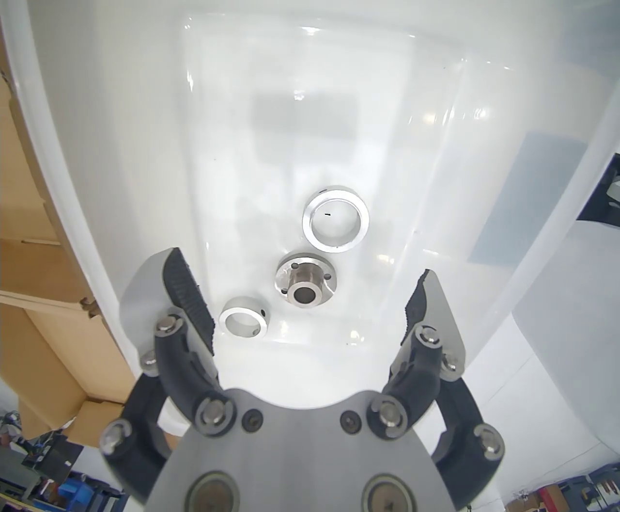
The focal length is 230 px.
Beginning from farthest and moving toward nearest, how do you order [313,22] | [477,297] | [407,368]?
[477,297]
[313,22]
[407,368]

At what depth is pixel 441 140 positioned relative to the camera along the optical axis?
15.1 centimetres

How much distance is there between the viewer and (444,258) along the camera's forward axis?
19.7 centimetres

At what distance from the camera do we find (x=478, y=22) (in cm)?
11.7

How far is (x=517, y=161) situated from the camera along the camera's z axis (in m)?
0.155

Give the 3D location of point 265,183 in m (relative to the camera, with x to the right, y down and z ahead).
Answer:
(-0.027, -0.056, 0.170)

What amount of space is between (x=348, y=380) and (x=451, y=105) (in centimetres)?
29.8

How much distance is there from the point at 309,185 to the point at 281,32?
90 mm

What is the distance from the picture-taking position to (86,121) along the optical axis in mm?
136

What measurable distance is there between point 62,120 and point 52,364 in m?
0.357

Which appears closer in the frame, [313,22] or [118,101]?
[313,22]

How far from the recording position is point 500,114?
141 mm

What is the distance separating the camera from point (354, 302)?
0.741 feet

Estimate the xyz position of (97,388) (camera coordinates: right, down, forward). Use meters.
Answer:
(-0.327, 0.205, 0.345)

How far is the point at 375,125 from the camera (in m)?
0.149

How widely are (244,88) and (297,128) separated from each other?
0.133 ft

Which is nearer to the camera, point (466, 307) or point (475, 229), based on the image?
point (475, 229)

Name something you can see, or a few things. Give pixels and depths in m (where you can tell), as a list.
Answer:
- small ring collar (244,318)
- clear plastic tray (436,194)
- larger ring (336,220)
- flanged hub (304,283): 0.187 m
